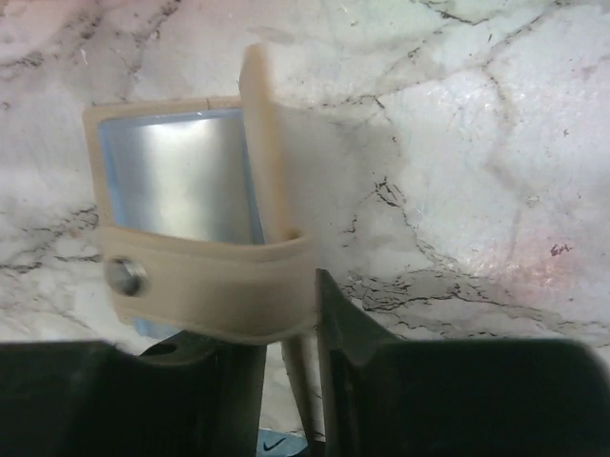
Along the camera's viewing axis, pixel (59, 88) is 17cm out.
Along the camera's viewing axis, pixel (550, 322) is 15cm out.
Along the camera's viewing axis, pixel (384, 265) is 16cm out.
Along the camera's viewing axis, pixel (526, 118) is 14cm out.
